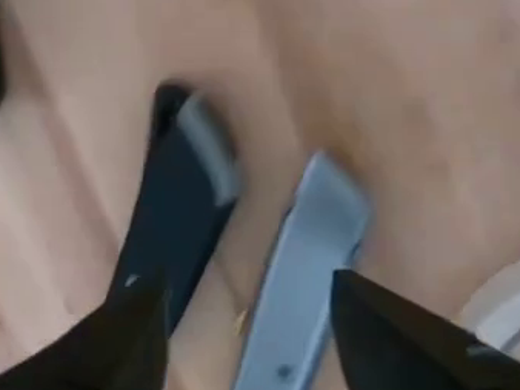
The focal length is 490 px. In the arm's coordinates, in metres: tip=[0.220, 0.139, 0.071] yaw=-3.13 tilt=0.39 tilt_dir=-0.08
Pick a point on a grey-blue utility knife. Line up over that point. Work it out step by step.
Grey-blue utility knife: at (285, 312)
Where the gripper would land: (298, 205)
Error right in the image ≈ -0.001 m
Error up in the image ≈ -0.037 m
Image right, in the arm's axes = (cos(yaw), sin(yaw)) = (cos(-3.13), sin(-3.13)) = (-1.000, -0.012)
Image up, in the arm's axes = (-sin(yaw), cos(yaw)) = (0.012, -1.000)
Move = error right * image right + error up * image up = -0.001 * (-1.000, -0.012) + (-0.037) * (0.012, -1.000) = (0.001, 0.037) m
Goal = tip + move = (0.220, 0.139) + (0.001, 0.037) = (0.221, 0.176) m
Distance to move = sqrt(0.001^2 + 0.037^2) = 0.037 m
Lined up already (within 0.02 m)? 0.037 >= 0.02, so no
